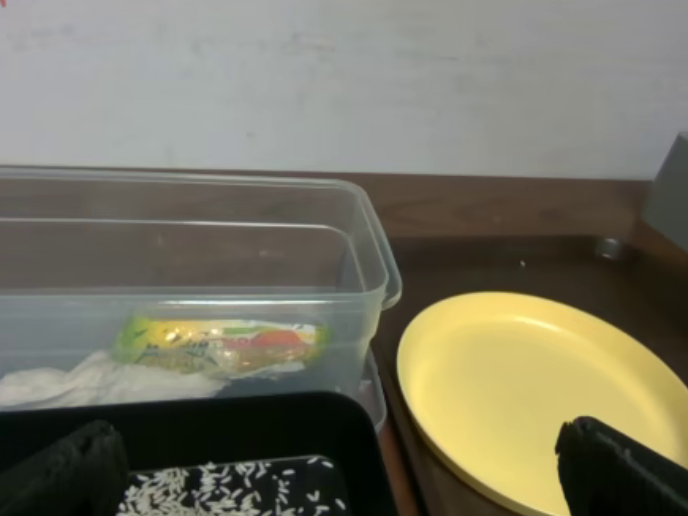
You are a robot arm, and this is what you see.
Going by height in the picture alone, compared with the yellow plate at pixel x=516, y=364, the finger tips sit lower.
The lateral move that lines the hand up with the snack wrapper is 7.1 cm left.
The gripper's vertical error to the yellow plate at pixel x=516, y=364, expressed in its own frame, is 14.3 cm down.
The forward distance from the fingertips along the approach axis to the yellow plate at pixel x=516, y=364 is 21.4 cm.
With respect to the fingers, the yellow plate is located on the right.
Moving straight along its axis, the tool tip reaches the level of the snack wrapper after 17.8 cm.
